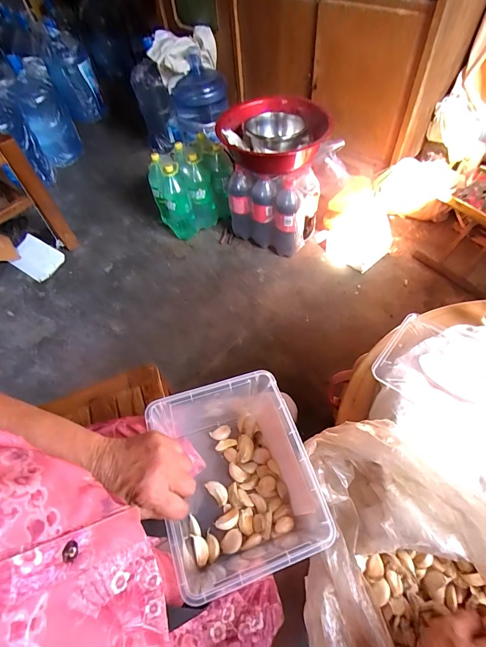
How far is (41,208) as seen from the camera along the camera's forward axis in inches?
46.44

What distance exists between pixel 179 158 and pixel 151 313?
57.9 cm

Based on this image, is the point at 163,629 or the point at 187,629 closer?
the point at 163,629

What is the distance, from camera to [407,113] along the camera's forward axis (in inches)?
44.72

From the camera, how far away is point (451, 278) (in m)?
1.218

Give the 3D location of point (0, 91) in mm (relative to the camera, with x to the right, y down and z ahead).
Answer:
(-912, -872, 1282)

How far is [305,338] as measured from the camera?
46.00 inches

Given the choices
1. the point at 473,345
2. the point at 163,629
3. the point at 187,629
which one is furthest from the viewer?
the point at 473,345

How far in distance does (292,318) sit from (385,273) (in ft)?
1.307

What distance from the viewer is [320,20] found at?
1.092 meters

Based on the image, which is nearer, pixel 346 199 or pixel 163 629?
pixel 163 629

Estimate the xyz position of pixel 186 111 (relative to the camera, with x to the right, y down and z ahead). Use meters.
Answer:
(-0.252, -0.943, 1.516)

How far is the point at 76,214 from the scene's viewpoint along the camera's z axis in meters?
1.485

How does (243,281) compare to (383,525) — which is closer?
(383,525)

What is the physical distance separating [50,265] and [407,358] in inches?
52.02

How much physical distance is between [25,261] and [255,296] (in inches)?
36.86

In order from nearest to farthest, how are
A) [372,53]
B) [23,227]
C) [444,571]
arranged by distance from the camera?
[444,571] → [372,53] → [23,227]

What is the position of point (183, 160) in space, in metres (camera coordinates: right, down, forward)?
(-0.220, -0.604, 1.264)

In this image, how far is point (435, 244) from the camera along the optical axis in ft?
4.361

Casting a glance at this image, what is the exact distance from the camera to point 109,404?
596mm

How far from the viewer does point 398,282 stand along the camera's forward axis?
48.58 inches

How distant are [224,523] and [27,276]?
4.197ft

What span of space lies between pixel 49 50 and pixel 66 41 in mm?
79
